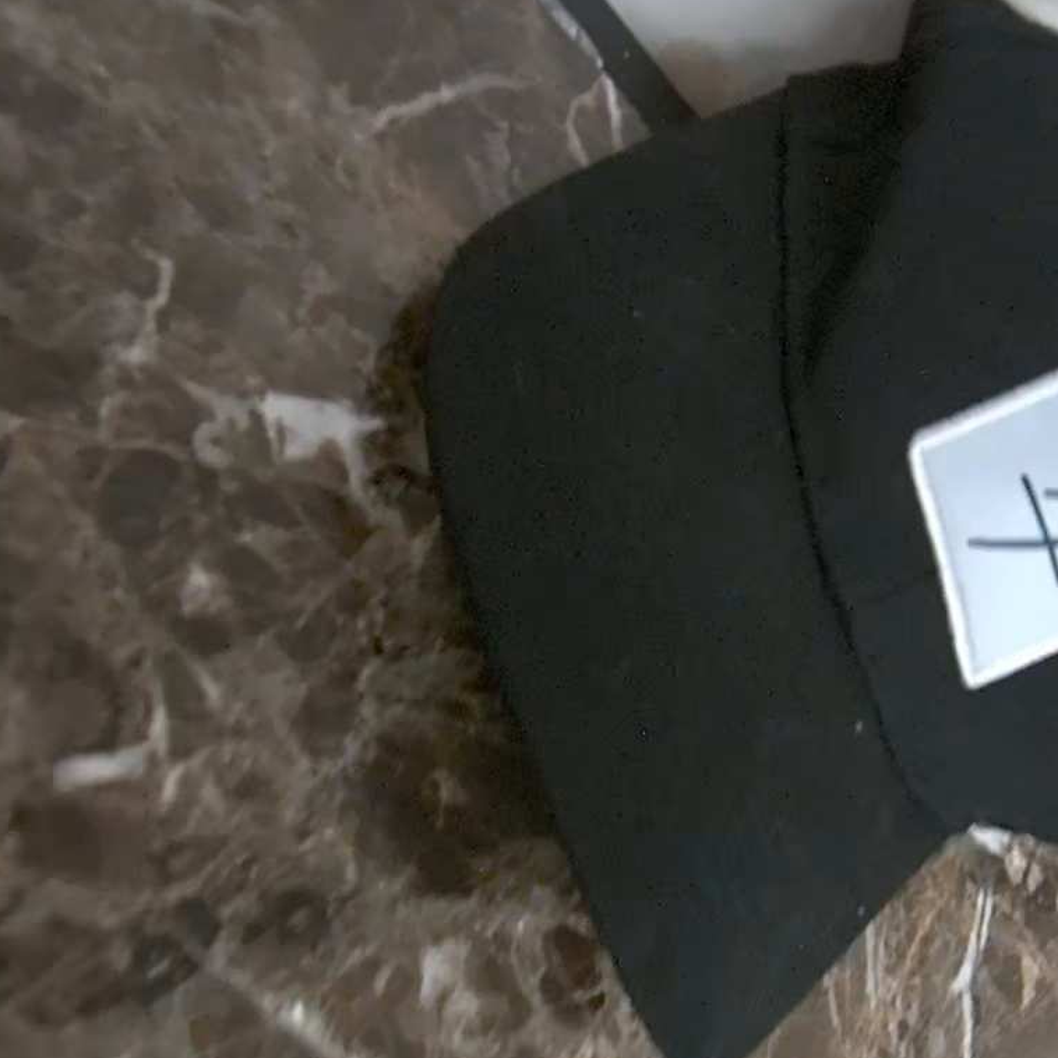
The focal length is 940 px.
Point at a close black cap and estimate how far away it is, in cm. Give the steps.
Location: (854, 419)
Opposite edges: (644, 142), (1035, 833)
Size in the image = sqrt((1035 - 644)^2 + (833 - 142)^2) = 794 px
Real size ≈ 16.0 cm
Distance = focal length * real size / size in the image = 940 * 16.0 / 794 = 18.9 cm
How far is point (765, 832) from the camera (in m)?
0.170
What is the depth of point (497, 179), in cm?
16.8
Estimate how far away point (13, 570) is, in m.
0.116
